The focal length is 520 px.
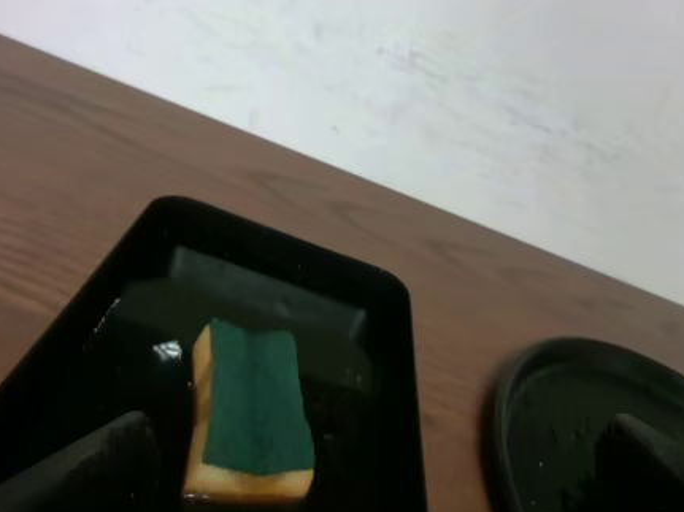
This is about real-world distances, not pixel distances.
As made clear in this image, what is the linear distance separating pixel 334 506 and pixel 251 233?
190mm

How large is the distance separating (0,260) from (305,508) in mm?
226

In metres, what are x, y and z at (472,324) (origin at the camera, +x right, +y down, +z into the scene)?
(0.115, 0.060, 0.446)

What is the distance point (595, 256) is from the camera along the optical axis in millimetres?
639

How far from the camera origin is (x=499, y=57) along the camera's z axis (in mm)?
516

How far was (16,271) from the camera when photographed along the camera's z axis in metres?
0.31

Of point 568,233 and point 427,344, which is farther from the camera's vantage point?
point 568,233

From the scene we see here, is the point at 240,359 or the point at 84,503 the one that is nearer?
the point at 84,503

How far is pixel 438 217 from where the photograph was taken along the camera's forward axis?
1.957 ft

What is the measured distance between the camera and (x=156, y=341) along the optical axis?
30.4cm

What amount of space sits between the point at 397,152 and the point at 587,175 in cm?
22.6

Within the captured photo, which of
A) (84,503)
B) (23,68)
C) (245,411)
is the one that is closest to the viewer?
(84,503)

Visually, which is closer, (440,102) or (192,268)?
(192,268)

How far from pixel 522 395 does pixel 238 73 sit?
41.6 centimetres

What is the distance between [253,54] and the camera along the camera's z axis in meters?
0.53

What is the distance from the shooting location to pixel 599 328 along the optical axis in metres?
0.53

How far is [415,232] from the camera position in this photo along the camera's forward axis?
0.54 m

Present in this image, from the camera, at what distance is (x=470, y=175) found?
587mm

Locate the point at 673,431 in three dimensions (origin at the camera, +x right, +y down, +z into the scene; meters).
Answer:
(0.286, 0.152, 0.417)

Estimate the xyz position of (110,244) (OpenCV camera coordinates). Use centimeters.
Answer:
(-15.5, -0.8, 36.1)

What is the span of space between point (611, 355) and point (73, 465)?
48.3cm

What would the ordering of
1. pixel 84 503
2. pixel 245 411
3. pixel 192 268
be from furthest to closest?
1. pixel 192 268
2. pixel 245 411
3. pixel 84 503

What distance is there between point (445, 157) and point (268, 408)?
1.303ft
